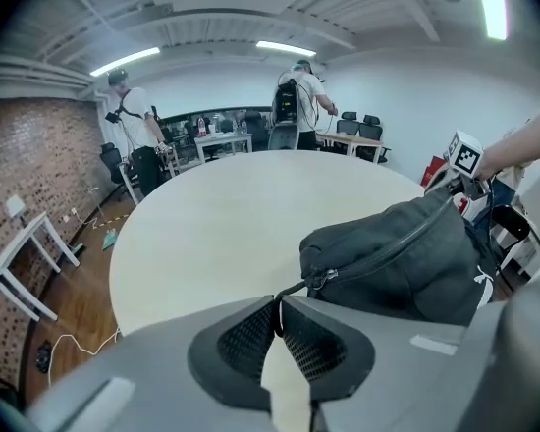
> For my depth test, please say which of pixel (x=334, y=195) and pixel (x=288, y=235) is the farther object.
pixel (x=334, y=195)
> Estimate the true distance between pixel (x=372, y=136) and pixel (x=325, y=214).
3235 millimeters
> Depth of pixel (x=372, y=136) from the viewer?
2375 millimeters
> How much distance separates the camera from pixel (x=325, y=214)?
290 millimeters
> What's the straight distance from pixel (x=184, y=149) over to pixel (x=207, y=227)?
4476 millimeters
